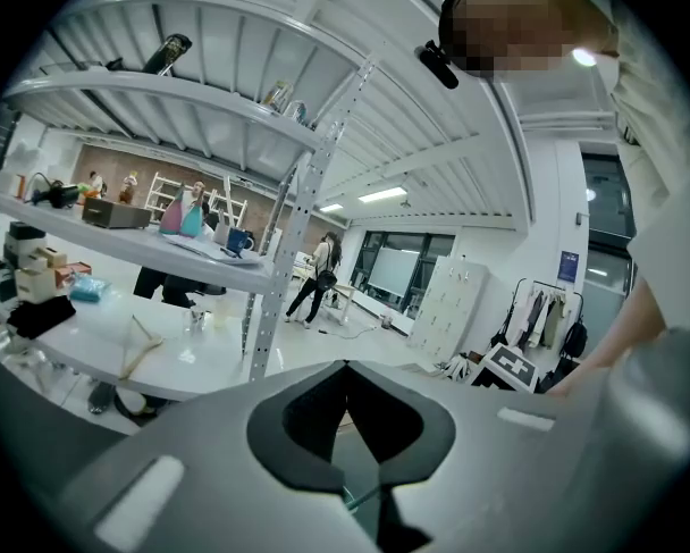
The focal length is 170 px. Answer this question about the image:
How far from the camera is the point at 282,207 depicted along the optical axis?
91.2 centimetres

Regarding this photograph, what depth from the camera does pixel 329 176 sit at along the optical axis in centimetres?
349.4

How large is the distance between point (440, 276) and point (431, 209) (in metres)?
1.601

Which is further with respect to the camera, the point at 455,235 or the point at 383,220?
the point at 383,220

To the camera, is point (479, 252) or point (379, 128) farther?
point (479, 252)

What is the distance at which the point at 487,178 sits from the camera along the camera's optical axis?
5.923 feet

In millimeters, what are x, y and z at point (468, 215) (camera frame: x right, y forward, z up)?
(2498, 2945, 1256)

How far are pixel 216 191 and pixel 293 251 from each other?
5.469m

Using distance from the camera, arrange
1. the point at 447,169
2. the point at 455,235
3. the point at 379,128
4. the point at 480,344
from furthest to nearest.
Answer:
the point at 455,235 → the point at 480,344 → the point at 447,169 → the point at 379,128

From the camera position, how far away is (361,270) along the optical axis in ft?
17.473

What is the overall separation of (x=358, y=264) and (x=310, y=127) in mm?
4663

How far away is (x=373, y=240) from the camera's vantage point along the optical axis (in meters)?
5.124

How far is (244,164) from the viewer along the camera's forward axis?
2.236ft

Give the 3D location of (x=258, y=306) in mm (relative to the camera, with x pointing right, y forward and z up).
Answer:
(-1465, 2701, -496)

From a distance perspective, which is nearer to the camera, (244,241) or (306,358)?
(244,241)

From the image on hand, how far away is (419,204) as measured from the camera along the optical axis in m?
3.429

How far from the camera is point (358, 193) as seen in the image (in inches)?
151.03

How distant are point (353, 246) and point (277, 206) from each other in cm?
455.0

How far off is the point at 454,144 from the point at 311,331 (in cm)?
311.6

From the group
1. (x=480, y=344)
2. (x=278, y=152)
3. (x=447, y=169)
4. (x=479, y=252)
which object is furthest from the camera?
(x=479, y=252)

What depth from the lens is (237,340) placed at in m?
0.742

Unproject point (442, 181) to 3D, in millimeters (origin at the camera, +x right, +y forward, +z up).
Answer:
(1543, 2325, 1531)

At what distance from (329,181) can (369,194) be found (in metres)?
1.242
